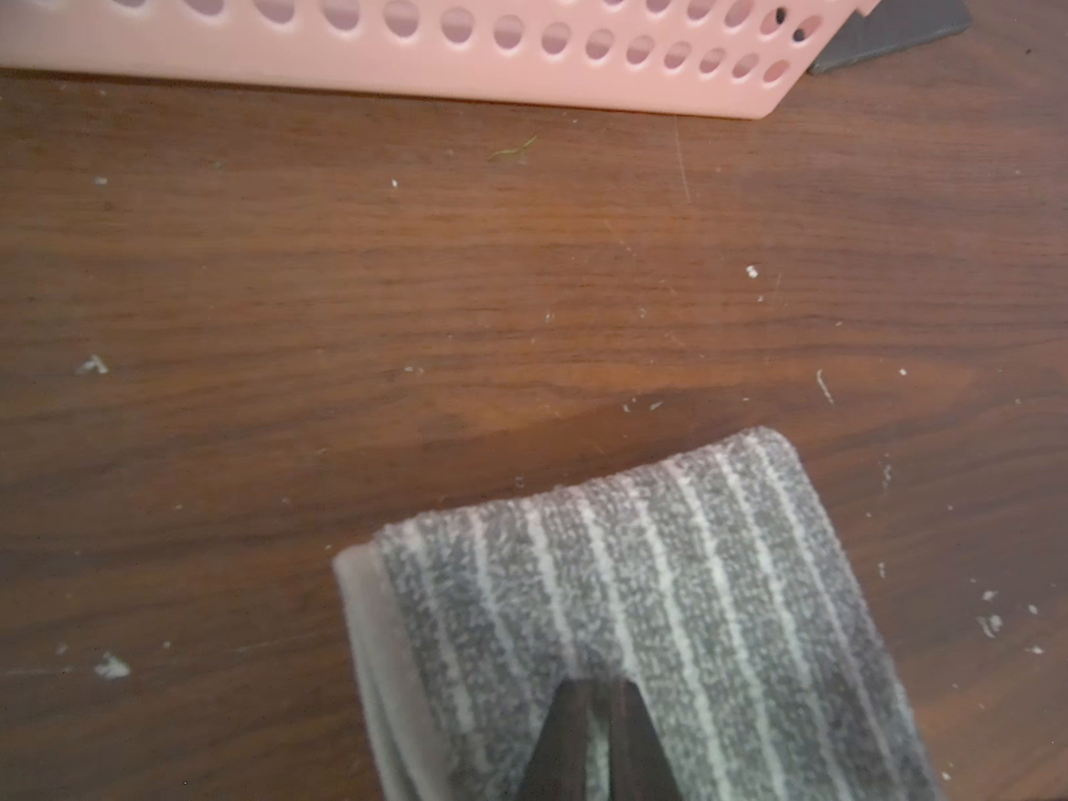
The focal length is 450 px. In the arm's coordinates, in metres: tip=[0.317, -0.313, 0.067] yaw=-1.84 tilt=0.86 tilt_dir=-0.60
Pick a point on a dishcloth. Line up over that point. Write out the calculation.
Dishcloth: at (645, 555)
Spot straight below the gripper: (593, 678)
Gap right in the picture ≈ 0.012 m
Gap up in the picture ≈ 0.024 m
Picture right, in the arm's axes = (cos(yaw), sin(yaw)) = (cos(-1.84), sin(-1.84)) = (-0.266, -0.964)
Picture up, in the arm's axes = (-sin(yaw), cos(yaw)) = (0.964, -0.266)
Move = gap right × picture right + gap up × picture up = 0.012 × (-0.266, -0.964) + 0.024 × (0.964, -0.266) = (0.020, -0.018) m
Target = tip + move = (0.317, -0.313) + (0.020, -0.018) = (0.337, -0.331) m
Distance to move = √(0.020² + (-0.018)²) = 0.027 m
Lined up already (within 0.02 m)? 0.027 ≥ 0.02, so no
